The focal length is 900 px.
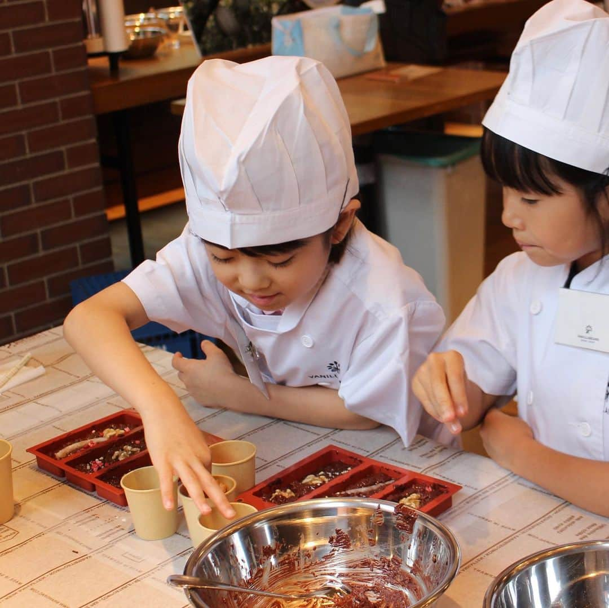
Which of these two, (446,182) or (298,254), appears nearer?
(298,254)

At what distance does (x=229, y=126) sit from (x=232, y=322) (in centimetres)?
45

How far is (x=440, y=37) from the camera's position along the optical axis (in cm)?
371

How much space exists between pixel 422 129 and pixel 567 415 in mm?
2699

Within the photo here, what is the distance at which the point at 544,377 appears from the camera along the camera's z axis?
1344 mm

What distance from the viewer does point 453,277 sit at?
3.28 meters

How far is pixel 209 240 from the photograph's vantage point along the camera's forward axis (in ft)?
4.01

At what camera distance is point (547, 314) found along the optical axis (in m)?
1.34

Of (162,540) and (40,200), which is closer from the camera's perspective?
(162,540)

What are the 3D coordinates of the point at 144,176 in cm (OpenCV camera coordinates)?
(-76, -60, 426)

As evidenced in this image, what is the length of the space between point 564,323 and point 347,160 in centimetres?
39

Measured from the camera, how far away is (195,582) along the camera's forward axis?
885 millimetres

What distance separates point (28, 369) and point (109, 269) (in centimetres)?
141

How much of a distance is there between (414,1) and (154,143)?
1351 millimetres

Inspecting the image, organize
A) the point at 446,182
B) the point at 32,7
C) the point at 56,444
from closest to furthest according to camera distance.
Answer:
1. the point at 56,444
2. the point at 32,7
3. the point at 446,182

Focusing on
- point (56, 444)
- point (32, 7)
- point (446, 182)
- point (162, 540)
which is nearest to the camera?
point (162, 540)

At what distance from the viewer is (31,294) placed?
2.78 meters

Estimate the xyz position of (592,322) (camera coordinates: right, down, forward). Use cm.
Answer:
(41, 3, 127)

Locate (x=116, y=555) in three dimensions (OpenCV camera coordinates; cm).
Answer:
(-22, 30, 107)

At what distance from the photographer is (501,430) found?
4.32 feet

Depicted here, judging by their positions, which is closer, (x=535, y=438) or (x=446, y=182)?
(x=535, y=438)

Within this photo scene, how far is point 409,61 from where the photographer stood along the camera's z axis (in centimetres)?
380

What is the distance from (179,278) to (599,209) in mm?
656
